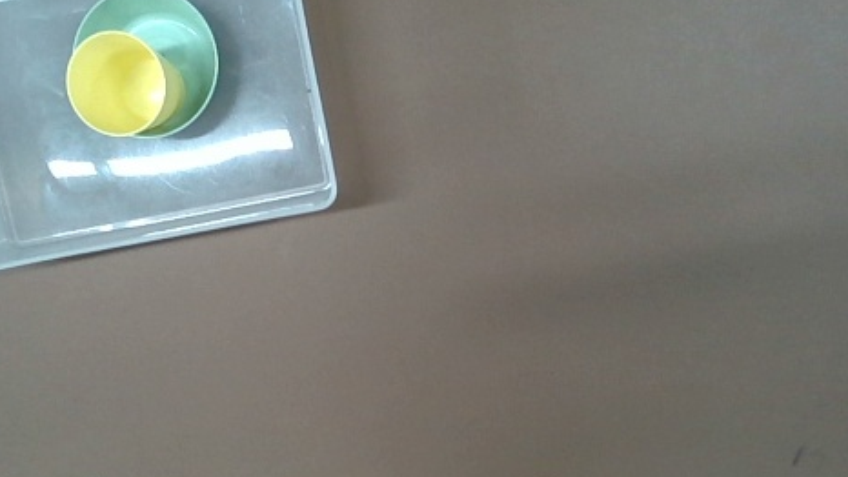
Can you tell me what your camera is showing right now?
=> A yellow cup rests against a light green bowl-like container on a clear plastic tray or lid, with a plain brown surface around it.
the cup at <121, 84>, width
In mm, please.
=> A grasp on the cup at <121, 84> requires a jaw opening of about 73 millimeters.
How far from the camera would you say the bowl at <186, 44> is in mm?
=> The distance from the camera to the bowl at <186, 44> is 602 millimeters.
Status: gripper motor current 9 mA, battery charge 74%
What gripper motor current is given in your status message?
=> The gripper motor current is 9 mA.
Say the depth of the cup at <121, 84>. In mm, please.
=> The camera's distance to the cup at <121, 84> comes out to 539 millimeters.
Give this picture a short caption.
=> Yellow and green containers on clear plastic
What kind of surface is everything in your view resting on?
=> A plain brown surface, probably a tabletop
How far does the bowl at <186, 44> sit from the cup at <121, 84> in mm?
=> The distance separating the cup at <121, 84> and the bowl at <186, 44> is roughly 88 millimeters.
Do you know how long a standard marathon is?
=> A standard marathon is about 42.2 kilometres long.
